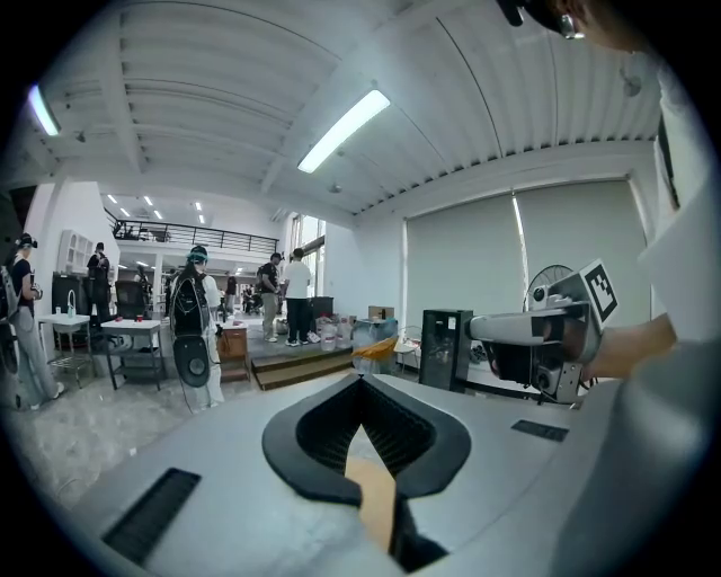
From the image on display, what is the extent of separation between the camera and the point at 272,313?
3.29 meters

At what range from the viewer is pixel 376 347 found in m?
2.01

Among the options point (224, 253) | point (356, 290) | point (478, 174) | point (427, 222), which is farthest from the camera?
point (224, 253)

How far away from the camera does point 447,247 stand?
2518 millimetres

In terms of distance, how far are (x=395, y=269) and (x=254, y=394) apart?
2901 mm

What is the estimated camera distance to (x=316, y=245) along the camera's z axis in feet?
17.93

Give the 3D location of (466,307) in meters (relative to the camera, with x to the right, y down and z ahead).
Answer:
(1.534, 0.309, 2.256)

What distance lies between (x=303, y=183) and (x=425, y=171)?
6.510 ft

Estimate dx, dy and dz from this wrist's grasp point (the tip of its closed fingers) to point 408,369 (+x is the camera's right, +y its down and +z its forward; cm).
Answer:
(77.8, 135.2, 255.4)

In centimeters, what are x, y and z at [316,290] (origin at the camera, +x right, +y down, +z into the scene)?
(-149.6, 13.8, 547.3)

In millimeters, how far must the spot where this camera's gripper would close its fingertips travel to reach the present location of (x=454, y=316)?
1615

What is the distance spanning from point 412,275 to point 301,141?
2617mm

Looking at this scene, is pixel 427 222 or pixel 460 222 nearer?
pixel 460 222

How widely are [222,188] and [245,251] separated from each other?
12.329ft

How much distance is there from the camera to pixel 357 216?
375.4 centimetres

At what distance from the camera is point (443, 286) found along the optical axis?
2.55m

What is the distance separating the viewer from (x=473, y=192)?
2.08 m

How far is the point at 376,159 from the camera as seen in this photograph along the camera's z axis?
204.8cm

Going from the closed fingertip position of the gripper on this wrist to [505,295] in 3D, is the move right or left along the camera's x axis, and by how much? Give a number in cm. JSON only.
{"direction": "right", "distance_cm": 188.9}

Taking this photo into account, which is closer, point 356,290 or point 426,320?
point 426,320

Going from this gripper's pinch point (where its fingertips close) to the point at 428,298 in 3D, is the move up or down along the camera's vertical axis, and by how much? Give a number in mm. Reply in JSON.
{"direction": "down", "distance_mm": 148}

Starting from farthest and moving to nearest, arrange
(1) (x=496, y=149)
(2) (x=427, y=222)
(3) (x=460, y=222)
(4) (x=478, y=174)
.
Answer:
(2) (x=427, y=222) → (3) (x=460, y=222) → (4) (x=478, y=174) → (1) (x=496, y=149)

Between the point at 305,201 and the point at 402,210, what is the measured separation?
1851mm

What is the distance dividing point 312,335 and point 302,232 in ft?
13.82

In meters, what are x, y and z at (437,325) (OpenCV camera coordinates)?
(0.752, 0.389, 1.589)

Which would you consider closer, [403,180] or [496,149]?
[496,149]

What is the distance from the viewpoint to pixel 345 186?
2.73 metres
